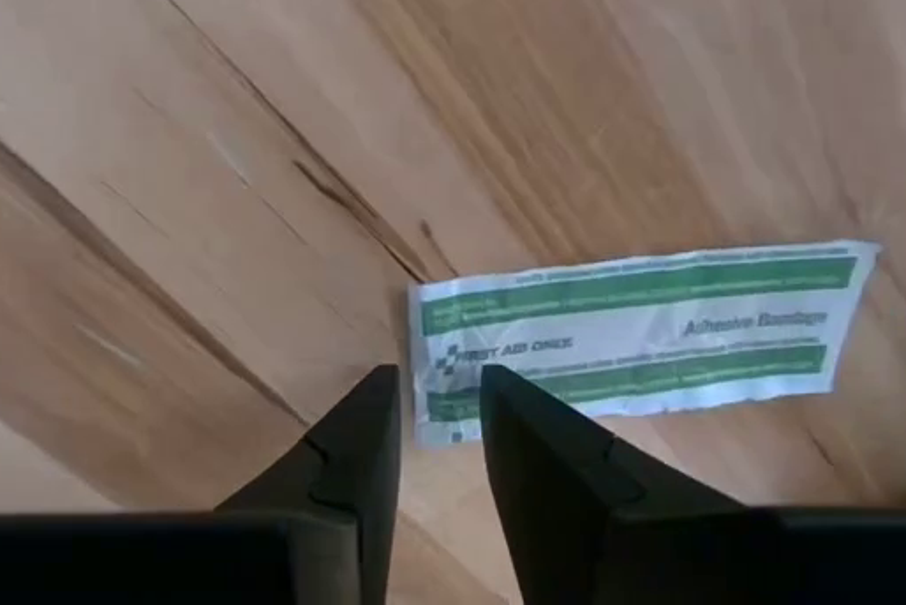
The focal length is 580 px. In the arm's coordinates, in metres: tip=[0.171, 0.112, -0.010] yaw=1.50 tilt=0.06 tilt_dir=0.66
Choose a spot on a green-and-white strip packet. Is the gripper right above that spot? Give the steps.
Green-and-white strip packet: at (647, 330)
Where the gripper would land: (438, 337)
Offset right in the image ≈ 0.048 m
Offset up in the image ≈ -0.001 m
Image right, in the arm's axes = (cos(yaw), sin(yaw)) = (cos(1.50), sin(1.50)) = (0.071, 0.997)
Image up, in the arm's axes = (-sin(yaw), cos(yaw)) = (-0.997, 0.071)
Move = offset right · image right + offset up · image up = 0.048 · (0.071, 0.997) + (-0.001) · (-0.997, 0.071) = (0.004, 0.048) m
Goal = tip + move = (0.171, 0.112) + (0.004, 0.048) = (0.175, 0.160) m
Distance to move = √(0.004² + 0.048²) = 0.048 m
Lined up (within 0.02 m)? 0.048 ≥ 0.02, so no
